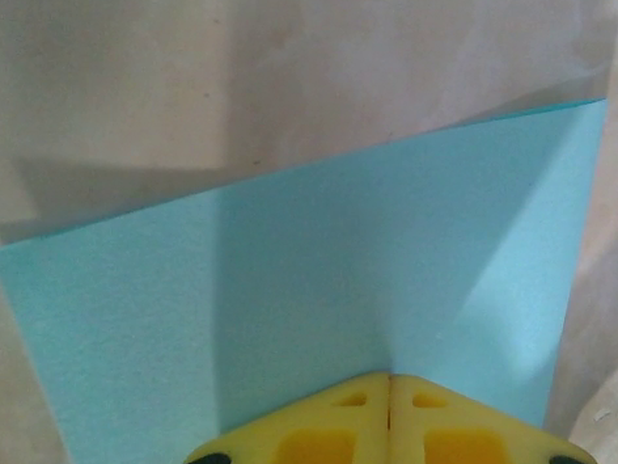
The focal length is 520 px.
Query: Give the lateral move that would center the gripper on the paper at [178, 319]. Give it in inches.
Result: 1.0 in to the left.
